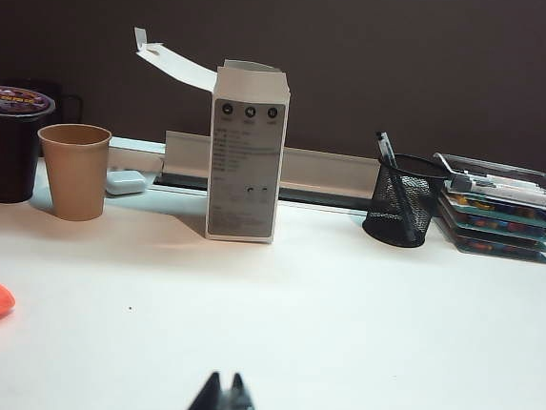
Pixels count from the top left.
fingertip approach distance the paper cup at 74,170: 0.356 m.
side offset from the jaws to the paper cup at 74,170: Left 0.197 m.
the cardboard box at 248,163 separation from fingertips: 0.375 m.
